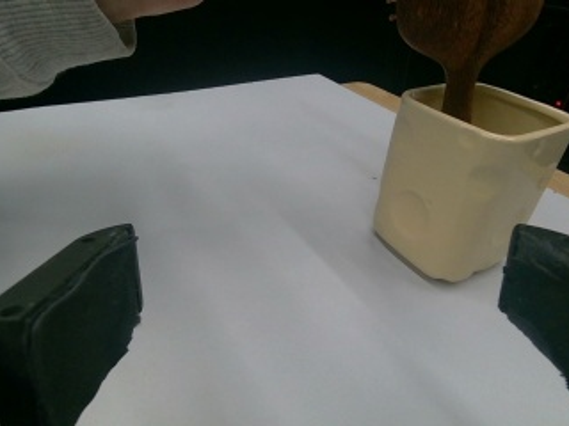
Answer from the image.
- length of the cream square cup: 5.3 inches
